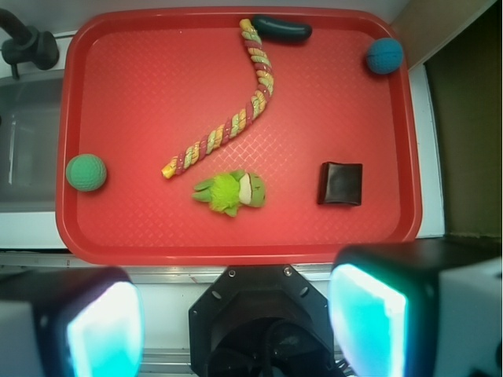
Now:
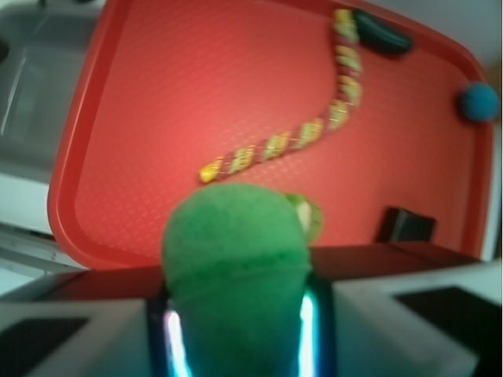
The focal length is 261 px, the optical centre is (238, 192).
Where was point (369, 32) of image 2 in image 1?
[271, 31]
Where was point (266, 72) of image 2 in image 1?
[198, 84]
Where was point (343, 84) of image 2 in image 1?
[260, 77]
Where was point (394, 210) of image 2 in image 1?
[326, 165]
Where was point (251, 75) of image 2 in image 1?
[187, 89]
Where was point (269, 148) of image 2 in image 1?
[210, 140]
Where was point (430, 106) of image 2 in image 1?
[340, 73]
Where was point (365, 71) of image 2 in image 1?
[277, 61]
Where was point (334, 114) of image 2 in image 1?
[254, 102]
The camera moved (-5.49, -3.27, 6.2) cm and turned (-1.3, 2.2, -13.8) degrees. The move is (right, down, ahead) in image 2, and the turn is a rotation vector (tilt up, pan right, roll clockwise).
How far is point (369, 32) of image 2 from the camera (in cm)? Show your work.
Match in image 1: (271, 31)
Lens distortion: too large to triangulate
Depth by eye: about 25.1 cm
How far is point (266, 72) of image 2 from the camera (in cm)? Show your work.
Match in image 1: (198, 84)
Lens distortion: small
Without the rotation = (198, 84) rotated by (1.3, -2.2, 13.8) degrees = (215, 69)
Parallax in x = 215 - 266 = -51 px
Pixels from centre = 215 - 238 = -23 px
Depth = (focal length * move right - pixels from centre * move ahead) / parallax = (261 * (-5.49) - (-23) * 6.2) / (-51) = (-1432.89 - (-142.6)) / (-51) = -1290.29 / (-51) = 25.3 cm
